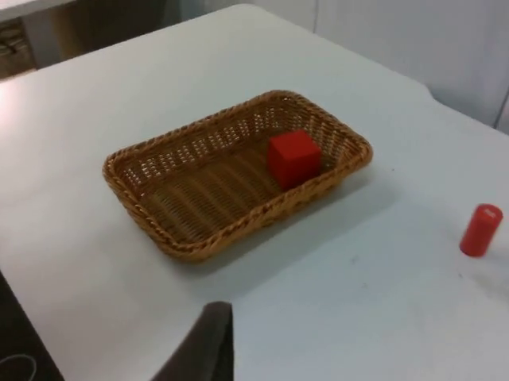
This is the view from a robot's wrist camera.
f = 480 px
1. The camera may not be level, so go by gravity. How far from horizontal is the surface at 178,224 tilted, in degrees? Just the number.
0
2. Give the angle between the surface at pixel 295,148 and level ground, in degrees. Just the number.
1
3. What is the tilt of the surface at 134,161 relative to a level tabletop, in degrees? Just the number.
76
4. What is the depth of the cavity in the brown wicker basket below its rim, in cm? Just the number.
5
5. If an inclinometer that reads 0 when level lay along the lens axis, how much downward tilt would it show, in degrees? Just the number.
42
